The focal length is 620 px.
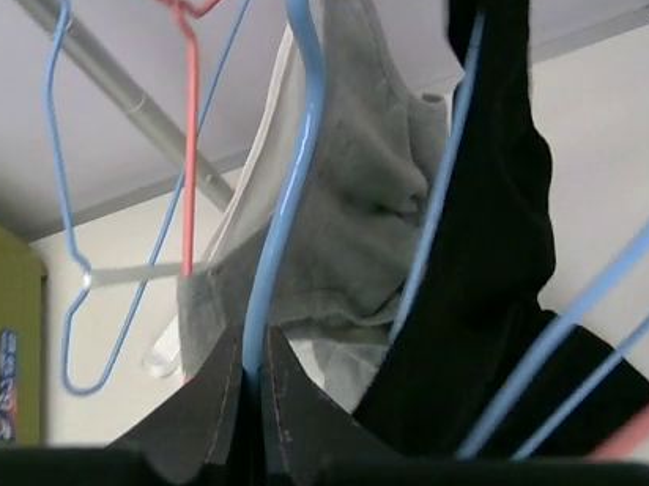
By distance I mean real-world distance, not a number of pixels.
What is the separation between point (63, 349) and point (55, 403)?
62 millimetres

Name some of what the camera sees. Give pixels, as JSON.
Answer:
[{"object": "thin blue wire hanger", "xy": [314, 87]}]

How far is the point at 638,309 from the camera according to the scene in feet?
1.751

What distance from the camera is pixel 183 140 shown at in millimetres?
500

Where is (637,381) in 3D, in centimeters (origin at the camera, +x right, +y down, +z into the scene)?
(24.5, 11.0, 50.6)

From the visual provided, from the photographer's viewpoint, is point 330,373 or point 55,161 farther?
point 55,161

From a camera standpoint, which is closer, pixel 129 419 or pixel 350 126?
pixel 350 126

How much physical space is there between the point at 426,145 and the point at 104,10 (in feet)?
1.001

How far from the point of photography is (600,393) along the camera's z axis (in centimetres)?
50.7

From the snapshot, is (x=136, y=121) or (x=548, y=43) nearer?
(x=136, y=121)

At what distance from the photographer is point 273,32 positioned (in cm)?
59.3

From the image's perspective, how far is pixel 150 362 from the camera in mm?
624

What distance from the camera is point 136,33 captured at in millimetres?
563

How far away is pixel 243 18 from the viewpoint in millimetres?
572

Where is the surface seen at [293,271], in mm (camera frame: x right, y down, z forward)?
(-19, 17, 368)

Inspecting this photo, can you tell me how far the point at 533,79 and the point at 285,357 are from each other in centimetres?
60.7

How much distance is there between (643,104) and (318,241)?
392mm

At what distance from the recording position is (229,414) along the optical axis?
9.1 centimetres
